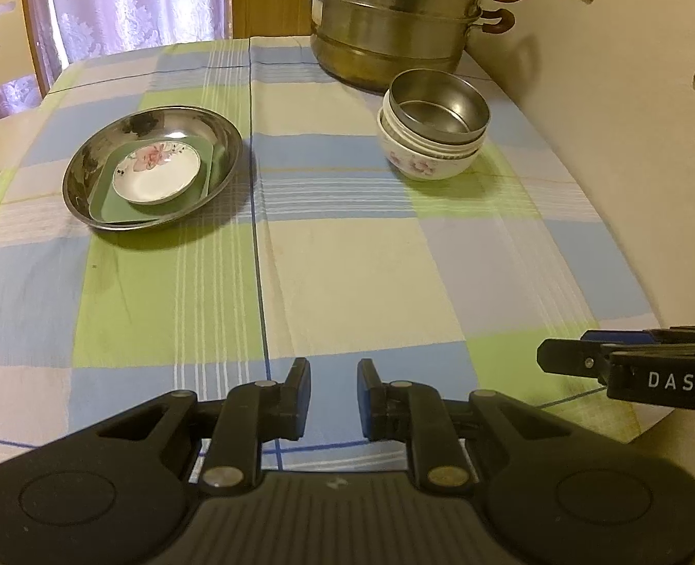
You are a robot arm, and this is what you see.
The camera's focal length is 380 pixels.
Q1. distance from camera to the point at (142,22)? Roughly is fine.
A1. 45 in

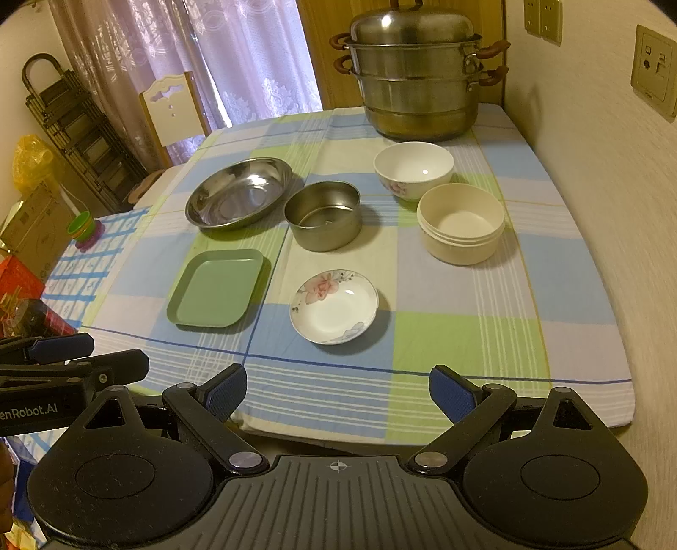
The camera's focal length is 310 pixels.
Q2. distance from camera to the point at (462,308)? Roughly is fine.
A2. 14 in

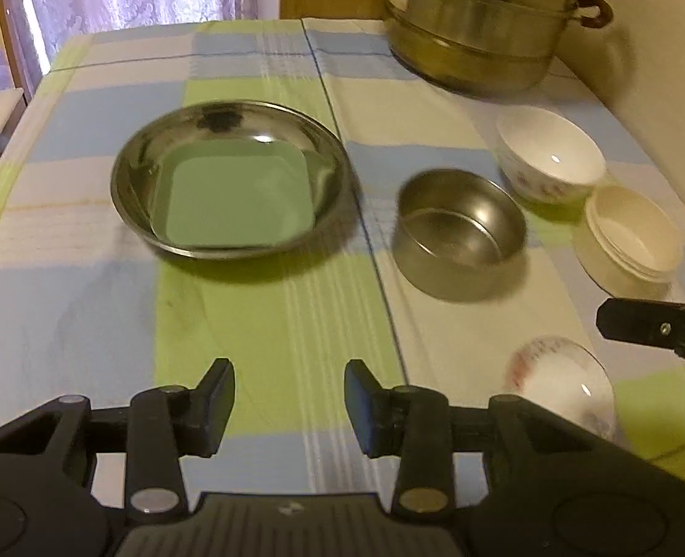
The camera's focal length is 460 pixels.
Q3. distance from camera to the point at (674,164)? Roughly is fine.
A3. 21 in

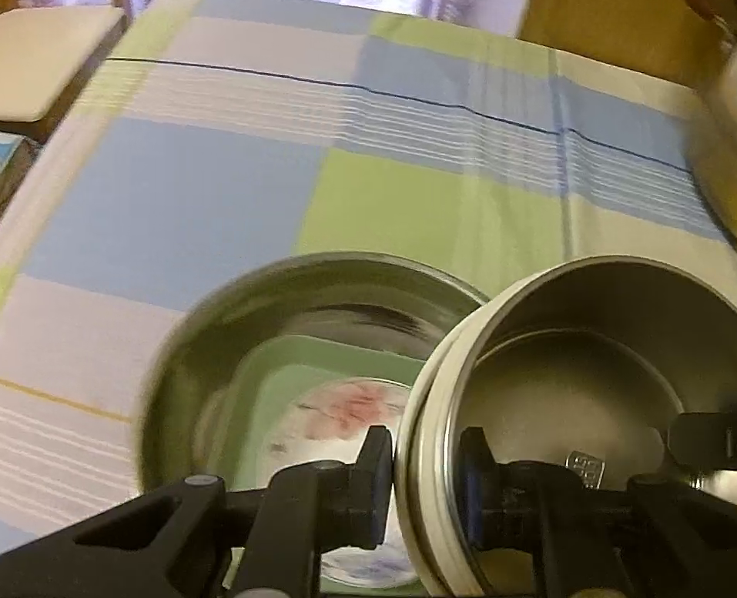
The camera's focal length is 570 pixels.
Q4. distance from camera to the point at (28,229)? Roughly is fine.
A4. 14 in

